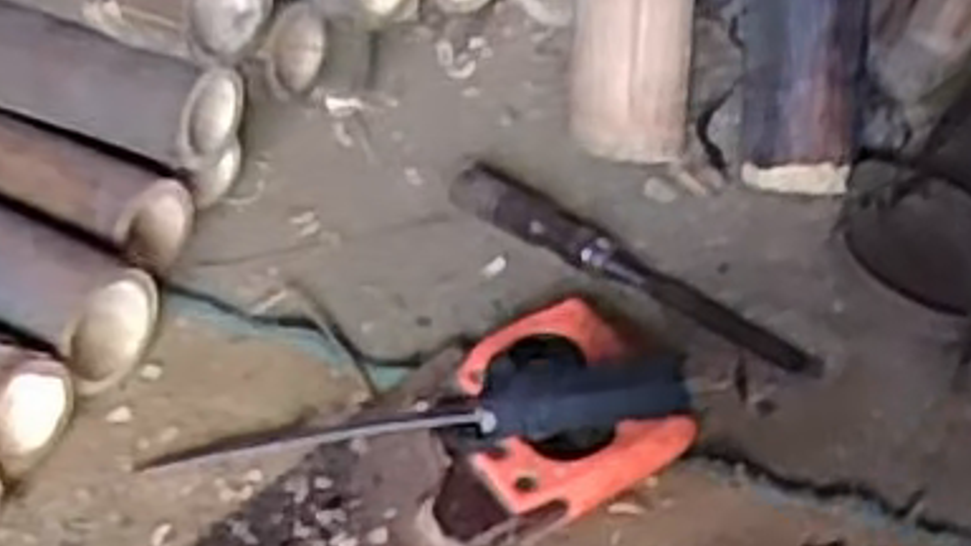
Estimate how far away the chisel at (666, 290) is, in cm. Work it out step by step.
Endpoints: (455, 176), (820, 370)
Physical span ≈ 23.3 cm
Span in pixels = √((820 − 455)² + (370 − 176)²) = 413 px
Focal length ≈ 1570 px
Depth = focal length × physical span / span in pixels = 1570 × 23.3 / 413 = 88.6 cm
